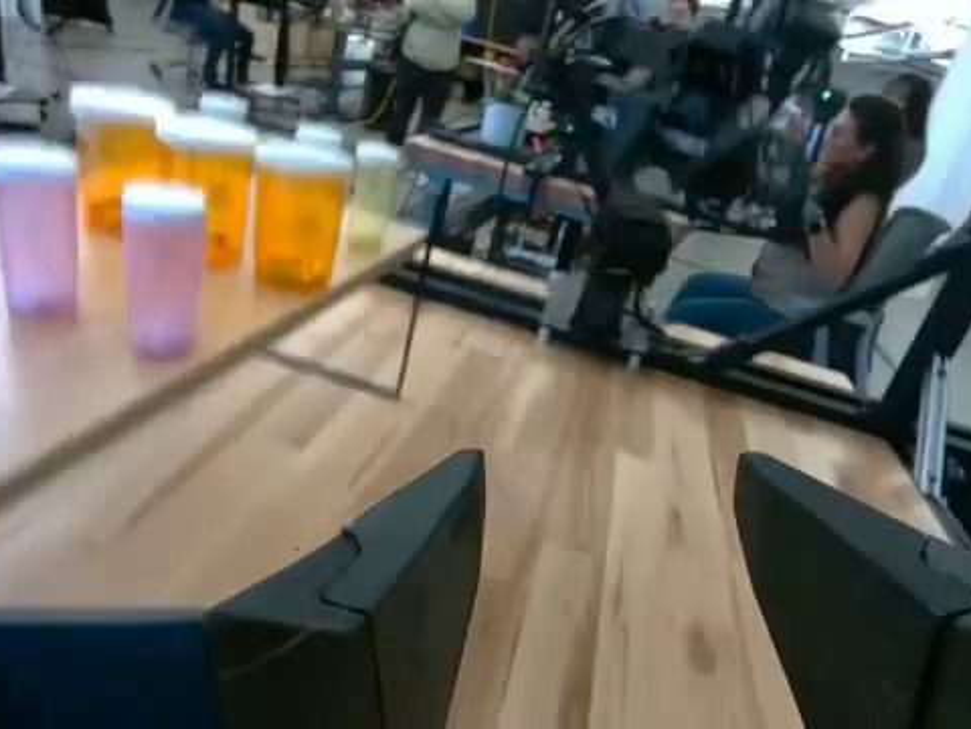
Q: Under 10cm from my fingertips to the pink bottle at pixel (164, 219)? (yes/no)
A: No
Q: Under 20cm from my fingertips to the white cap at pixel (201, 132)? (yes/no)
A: No
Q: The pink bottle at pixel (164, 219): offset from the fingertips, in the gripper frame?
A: 15.3cm to the left / 2.7cm up / 13.9cm forward
